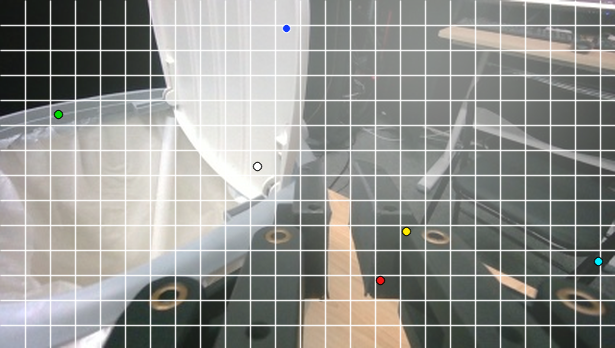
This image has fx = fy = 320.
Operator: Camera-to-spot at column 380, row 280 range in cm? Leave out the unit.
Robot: 7.9
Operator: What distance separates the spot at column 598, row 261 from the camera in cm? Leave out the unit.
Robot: 79.5
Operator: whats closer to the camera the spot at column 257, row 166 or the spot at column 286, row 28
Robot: spot at column 286, row 28
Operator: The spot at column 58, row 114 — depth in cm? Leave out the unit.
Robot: 21.6
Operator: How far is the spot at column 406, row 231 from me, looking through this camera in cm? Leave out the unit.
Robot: 7.5
